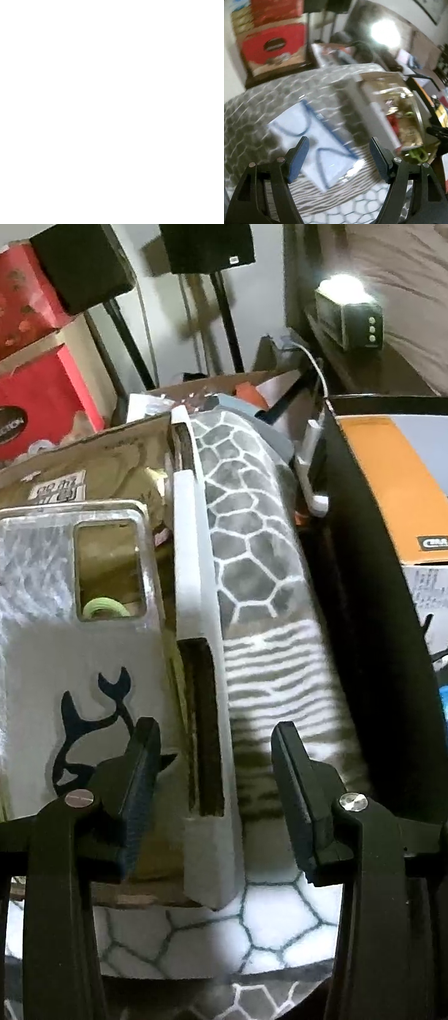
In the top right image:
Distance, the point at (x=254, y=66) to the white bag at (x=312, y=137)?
My estimate is 52.7 cm.
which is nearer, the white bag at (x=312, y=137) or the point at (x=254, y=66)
The white bag at (x=312, y=137), I think.
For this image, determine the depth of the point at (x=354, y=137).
Somewhere near 20.9 cm.
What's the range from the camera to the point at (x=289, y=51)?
Depth: 45.9 cm.
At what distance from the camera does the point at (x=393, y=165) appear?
The point at (x=393, y=165) sits about 6.7 cm away.
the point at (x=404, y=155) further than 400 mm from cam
no
